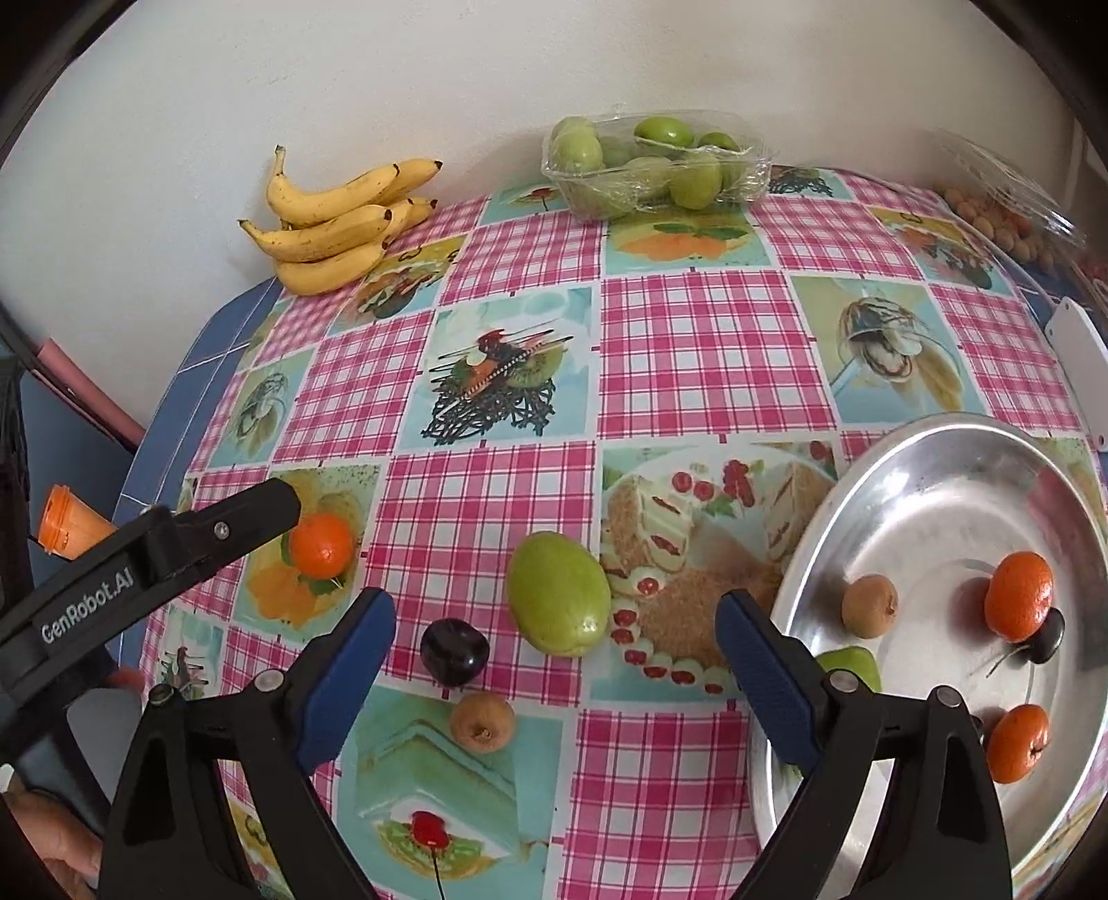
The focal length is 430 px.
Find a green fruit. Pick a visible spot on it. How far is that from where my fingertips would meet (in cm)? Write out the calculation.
Where the fingertips would meet: at (555, 593), depth ≈ 12.9 cm
Green fruit: at (557, 594), depth ≈ 14.4 cm
Ahead = object depth − fingertip depth = 14.4 − 12.9 = 1.5 cm
Right of the fingertips ≈ 0.1 cm
Down from the fingertips ≈ 0.4 cm
Distance = √(ahead² + right² + down²) = √(1.5² + 0.1² + 0.4²) = 1.6 cm
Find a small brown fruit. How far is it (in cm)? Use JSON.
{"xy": [482, 720], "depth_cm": 13.9}
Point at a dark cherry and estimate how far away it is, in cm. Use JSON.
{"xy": [454, 651], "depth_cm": 15.4}
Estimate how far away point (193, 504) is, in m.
0.292
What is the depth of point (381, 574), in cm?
20.4
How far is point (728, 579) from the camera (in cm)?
16.0
